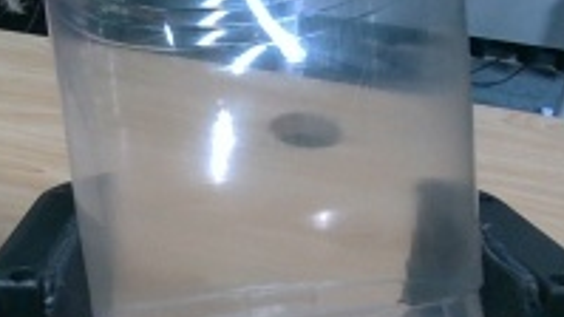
the spot at pixel x=128, y=309 distance from lens ... 0.071 m
the spot at pixel x=367, y=236 depth estimate ... 0.072 m
the spot at pixel x=316, y=219 depth ... 0.071 m
viewer distance to the spot at pixel x=111, y=185 ... 0.071 m
real distance the spot at pixel x=273, y=179 to the spot at pixel x=253, y=60 ... 0.013 m
